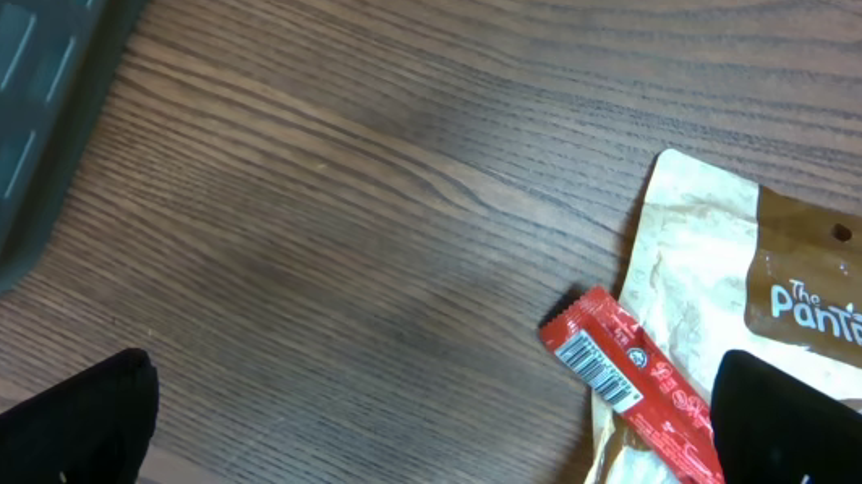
(1) If this photo were rotated 90 degrees clockwise, would the brown snack pouch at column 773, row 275 end up nearer the bottom or top?
Solution: bottom
(2) If something were placed exactly halfway between the brown snack pouch and the red bar wrapper, would it appear to the right of the brown snack pouch?
Solution: no
